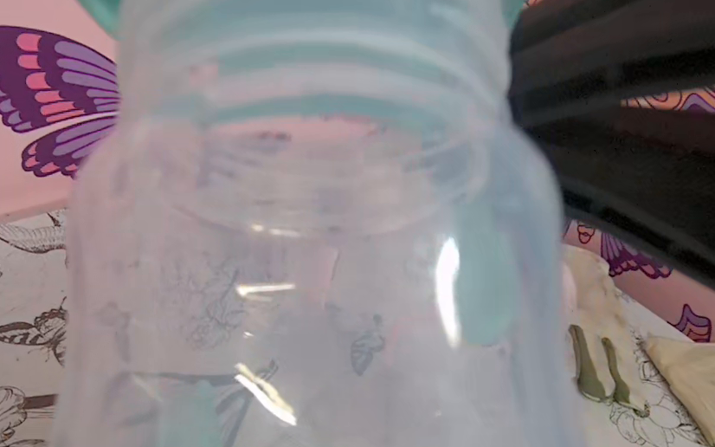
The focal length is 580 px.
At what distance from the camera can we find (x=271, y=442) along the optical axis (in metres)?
0.069

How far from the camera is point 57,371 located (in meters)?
0.431

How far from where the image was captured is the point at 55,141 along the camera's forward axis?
581mm

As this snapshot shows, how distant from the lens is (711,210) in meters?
0.114

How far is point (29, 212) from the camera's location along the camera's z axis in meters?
0.584

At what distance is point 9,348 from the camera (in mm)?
435

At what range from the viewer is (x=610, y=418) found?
54.7 centimetres

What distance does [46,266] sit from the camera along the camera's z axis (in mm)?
515

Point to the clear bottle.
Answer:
(316,320)
